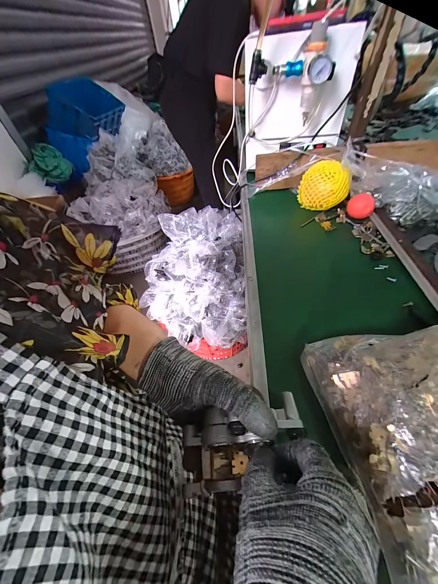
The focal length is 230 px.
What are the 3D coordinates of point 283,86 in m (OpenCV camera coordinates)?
(0.142, -0.455, 0.498)

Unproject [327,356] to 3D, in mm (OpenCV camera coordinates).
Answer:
(127, 76, 266)

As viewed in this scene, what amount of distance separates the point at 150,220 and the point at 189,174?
72.2cm

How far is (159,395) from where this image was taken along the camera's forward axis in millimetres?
205

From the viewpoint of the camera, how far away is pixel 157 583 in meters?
0.165

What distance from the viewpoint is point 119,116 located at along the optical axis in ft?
6.926

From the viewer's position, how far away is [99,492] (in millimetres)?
148

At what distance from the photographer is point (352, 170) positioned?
0.441 meters

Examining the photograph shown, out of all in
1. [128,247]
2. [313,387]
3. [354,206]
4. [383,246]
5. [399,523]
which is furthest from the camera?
[128,247]

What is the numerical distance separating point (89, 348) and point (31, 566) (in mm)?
97

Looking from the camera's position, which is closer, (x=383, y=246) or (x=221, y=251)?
(x=383, y=246)

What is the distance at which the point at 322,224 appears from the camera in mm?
479

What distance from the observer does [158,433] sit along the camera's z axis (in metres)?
0.212

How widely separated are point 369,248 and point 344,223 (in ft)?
0.279

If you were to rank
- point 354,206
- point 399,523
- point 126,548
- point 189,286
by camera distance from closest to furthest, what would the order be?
point 126,548 → point 399,523 → point 354,206 → point 189,286

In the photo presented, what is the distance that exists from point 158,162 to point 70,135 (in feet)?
2.360

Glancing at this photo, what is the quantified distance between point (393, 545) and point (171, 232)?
0.804m

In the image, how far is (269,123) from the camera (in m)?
0.557

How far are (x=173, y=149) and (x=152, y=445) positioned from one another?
2155 millimetres

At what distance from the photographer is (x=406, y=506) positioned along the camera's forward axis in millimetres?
177

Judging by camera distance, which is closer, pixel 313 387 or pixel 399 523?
pixel 399 523

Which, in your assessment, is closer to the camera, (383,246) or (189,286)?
(383,246)

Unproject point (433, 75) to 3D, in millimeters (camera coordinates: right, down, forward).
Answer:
(932, -939, 979)
